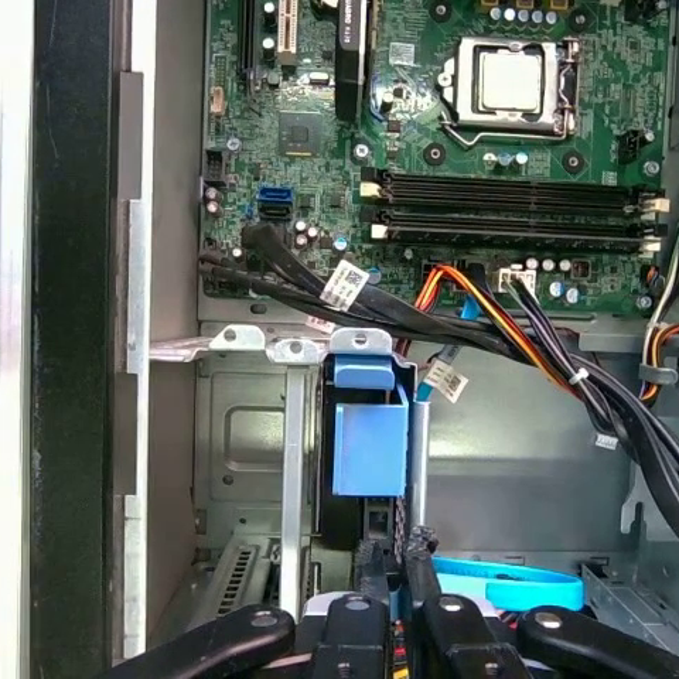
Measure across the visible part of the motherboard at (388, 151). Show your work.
True size ≈ 24.6 cm
Opposite edges: (204, 147), (662, 158)
Size in pixels = √((662 - 204)² + (158 - 147)²) = 458 px
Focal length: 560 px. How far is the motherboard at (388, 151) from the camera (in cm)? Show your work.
Distance = focal length · true size / size in pixels = 560 · 24.6 / 458 = 30.1 cm
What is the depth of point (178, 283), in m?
0.26
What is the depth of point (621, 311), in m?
0.31
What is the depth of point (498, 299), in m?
0.29
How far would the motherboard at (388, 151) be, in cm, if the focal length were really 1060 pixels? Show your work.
Distance = focal length · true size / size in pixels = 1060 · 24.6 / 458 = 56.9 cm
